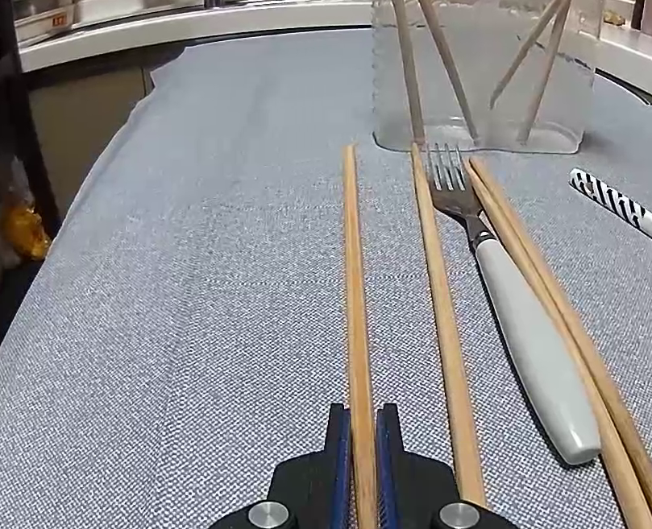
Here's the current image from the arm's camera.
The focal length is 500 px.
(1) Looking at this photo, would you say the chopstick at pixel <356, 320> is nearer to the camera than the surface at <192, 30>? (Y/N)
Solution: Y
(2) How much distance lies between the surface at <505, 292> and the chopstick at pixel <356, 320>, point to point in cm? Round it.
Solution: 5
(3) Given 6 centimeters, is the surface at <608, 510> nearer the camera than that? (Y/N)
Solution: N
